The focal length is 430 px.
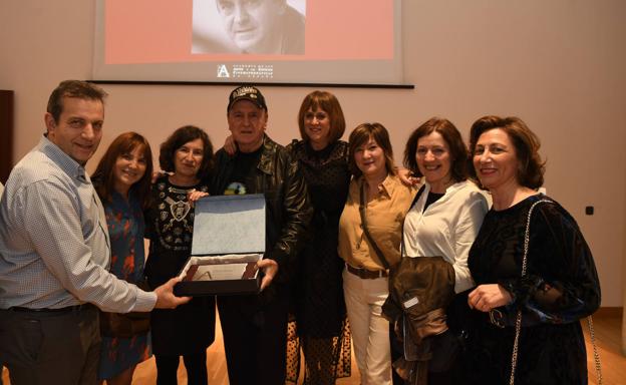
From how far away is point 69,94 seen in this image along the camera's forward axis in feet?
5.11

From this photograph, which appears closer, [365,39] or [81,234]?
[81,234]

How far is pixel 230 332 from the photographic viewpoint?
2061 mm

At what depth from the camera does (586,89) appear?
15.0 ft

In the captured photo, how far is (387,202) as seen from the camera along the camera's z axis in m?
2.31

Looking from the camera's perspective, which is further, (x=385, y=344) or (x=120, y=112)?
(x=120, y=112)

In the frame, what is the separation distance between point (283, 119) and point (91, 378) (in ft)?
10.5

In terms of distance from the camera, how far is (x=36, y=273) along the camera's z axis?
149 centimetres

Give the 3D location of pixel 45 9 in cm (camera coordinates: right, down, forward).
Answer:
(-275, -188, 443)

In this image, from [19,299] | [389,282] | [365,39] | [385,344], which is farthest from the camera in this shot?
[365,39]

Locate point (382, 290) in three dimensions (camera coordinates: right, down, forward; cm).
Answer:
(37, 52, 228)

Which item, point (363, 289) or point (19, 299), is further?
point (363, 289)

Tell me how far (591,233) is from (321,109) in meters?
3.76

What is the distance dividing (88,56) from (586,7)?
523 centimetres

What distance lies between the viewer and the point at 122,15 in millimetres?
4430

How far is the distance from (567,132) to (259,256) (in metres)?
4.08

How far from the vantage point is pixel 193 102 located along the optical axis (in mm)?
4480

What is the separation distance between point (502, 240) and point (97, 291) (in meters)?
1.46

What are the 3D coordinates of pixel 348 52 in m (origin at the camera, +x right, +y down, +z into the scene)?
(0.36, -1.43, 4.42)

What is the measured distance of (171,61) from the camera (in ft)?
14.6

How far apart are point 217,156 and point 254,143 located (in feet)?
0.86

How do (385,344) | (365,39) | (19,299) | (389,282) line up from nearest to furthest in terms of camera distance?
(19,299) → (389,282) → (385,344) → (365,39)

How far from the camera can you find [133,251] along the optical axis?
7.05 ft
